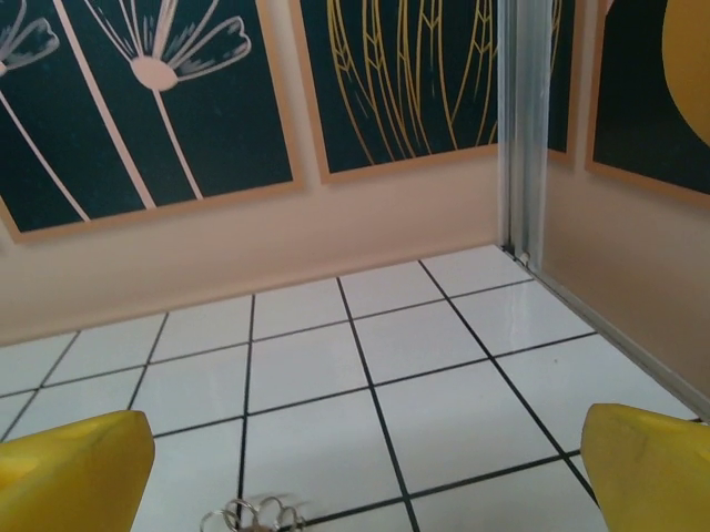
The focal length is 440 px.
Input: Range to the spot at pixel (588, 159)? Answer in a sentence.
Output: As far as I can tell, the spot at pixel (588, 159) is 43.2 centimeters from the camera.
Input: Along the viewing direction, how far away is the spot at pixel (151, 48)? Answer in a sentence.
Output: Measured from the camera, the spot at pixel (151, 48) is 43.2 centimeters away.
Input: How far off is the spot at pixel (425, 510) from the spot at pixel (283, 155)? Reply in plain English.
Output: Straight-line distance, the spot at pixel (283, 155) to the spot at pixel (425, 510): 38.4 centimeters.
Input: I need the actual distance from the spot at pixel (161, 87) to the spot at pixel (151, 48), not the on-screen one. Answer in a sentence.
Output: The distance from the spot at pixel (161, 87) to the spot at pixel (151, 48) is 3.6 centimeters.
